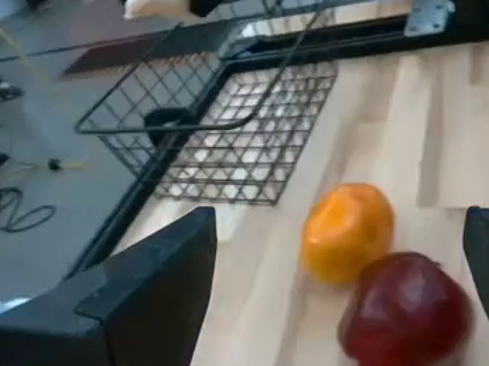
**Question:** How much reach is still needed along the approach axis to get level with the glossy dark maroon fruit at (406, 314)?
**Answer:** 0.120m

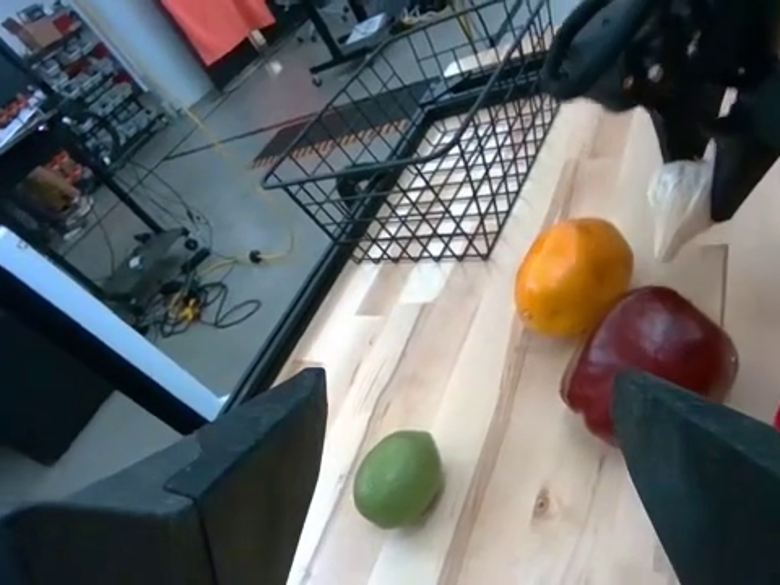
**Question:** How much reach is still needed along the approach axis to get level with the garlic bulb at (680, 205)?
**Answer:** 0.207m

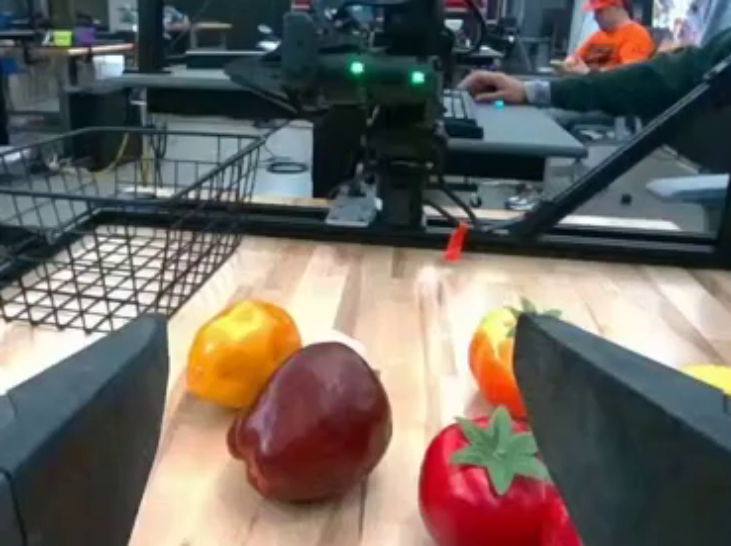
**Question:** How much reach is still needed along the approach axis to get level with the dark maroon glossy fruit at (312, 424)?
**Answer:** 0.172m

